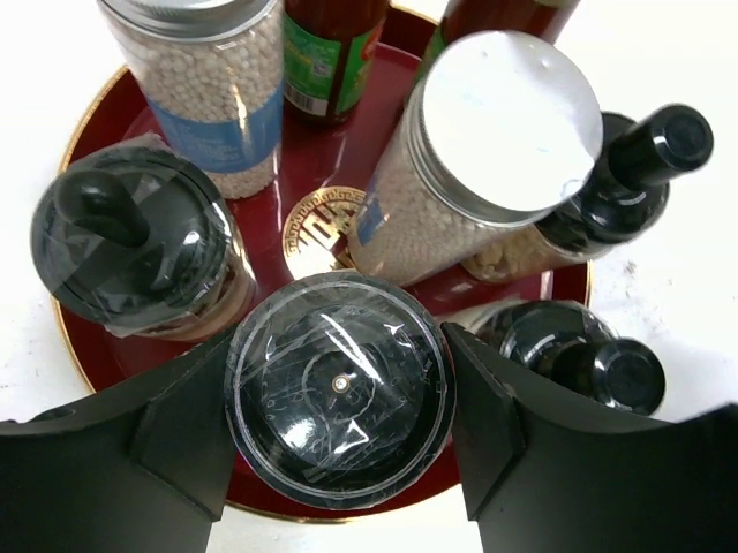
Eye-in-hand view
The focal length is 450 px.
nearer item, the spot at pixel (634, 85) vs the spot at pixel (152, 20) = spot at pixel (152, 20)
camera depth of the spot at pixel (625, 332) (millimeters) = 300
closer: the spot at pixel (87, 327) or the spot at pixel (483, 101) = spot at pixel (483, 101)
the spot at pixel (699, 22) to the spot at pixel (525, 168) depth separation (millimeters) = 227
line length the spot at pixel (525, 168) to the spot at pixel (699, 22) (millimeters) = 362
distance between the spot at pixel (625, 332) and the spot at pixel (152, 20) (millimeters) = 314
